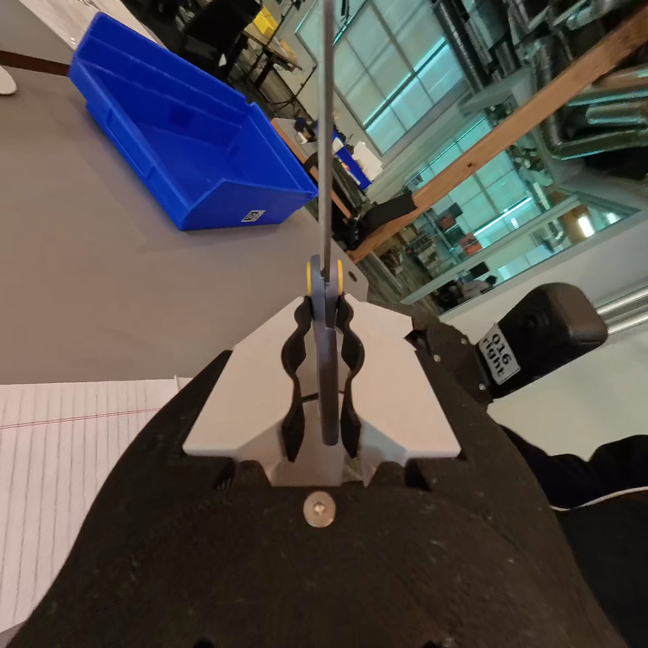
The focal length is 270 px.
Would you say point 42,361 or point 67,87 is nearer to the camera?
point 42,361

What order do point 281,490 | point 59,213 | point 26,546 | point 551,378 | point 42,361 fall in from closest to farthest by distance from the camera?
point 281,490 < point 26,546 < point 42,361 < point 59,213 < point 551,378

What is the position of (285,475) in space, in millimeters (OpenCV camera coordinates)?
(-41, 161, 290)

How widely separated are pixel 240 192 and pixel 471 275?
4796mm

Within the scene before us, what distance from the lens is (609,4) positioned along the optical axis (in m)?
1.781

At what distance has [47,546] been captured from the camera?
0.155 metres

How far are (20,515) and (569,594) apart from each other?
24.6cm

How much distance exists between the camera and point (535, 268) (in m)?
2.762

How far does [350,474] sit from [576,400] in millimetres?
2982

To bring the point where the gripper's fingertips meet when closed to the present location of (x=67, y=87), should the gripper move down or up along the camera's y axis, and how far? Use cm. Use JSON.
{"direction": "up", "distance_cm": 27.9}

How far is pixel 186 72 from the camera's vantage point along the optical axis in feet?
1.269

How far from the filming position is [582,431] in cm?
221.7

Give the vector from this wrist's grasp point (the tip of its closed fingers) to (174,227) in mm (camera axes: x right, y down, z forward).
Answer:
(-194, -111, 200)

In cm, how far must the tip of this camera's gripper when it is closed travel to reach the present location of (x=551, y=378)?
337.2

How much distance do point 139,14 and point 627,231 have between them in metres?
3.883

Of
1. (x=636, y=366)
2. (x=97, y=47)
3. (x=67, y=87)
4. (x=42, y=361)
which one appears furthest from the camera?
(x=636, y=366)

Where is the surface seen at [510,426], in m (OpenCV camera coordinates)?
(1.818, 0.995, 2.651)

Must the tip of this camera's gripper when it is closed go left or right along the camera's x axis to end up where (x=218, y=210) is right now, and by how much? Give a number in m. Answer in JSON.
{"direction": "left", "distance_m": 0.138}

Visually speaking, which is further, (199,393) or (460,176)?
(460,176)

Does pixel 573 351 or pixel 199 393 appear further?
pixel 573 351

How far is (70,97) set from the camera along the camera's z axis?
33.3 cm

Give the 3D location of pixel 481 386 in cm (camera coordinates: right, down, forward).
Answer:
(12.1, 4.8, 20.9)

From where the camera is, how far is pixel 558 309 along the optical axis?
0.155 metres

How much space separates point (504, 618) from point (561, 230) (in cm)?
527.0

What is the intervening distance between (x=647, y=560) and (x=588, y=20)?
332.7cm

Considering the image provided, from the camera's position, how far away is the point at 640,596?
0.190 metres

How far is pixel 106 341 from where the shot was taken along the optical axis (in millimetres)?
231
